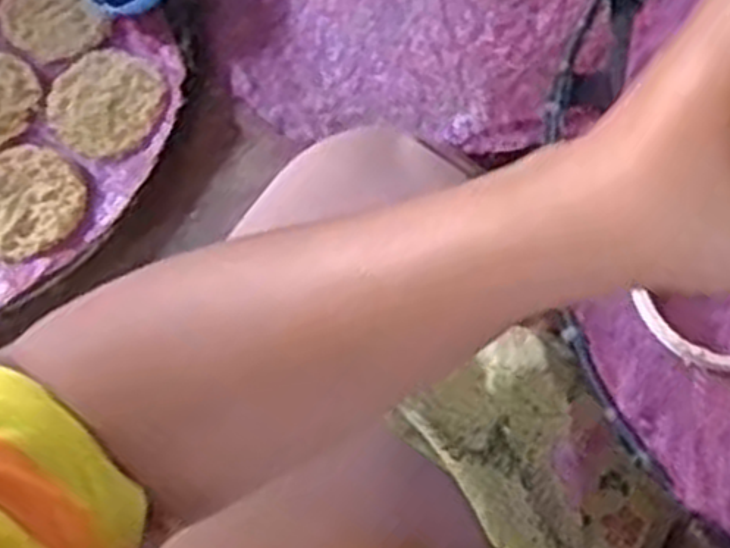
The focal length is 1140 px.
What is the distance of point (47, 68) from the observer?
82.2cm

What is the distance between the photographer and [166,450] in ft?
1.160

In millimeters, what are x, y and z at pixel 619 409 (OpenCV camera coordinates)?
(107, 57, 466)

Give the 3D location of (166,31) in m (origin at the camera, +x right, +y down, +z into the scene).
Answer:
(-0.134, -0.170, 0.822)

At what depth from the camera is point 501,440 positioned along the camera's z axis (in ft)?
1.800

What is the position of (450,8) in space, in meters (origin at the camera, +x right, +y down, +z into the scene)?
(0.059, -0.180, 0.765)

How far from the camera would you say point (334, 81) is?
0.787 m

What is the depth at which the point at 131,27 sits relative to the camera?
825mm

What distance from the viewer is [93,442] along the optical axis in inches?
13.86

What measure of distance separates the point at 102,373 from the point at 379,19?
0.477m

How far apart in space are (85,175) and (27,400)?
462 millimetres

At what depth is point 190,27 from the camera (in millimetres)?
820

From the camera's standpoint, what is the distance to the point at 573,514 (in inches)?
21.77

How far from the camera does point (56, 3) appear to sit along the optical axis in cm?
83.3
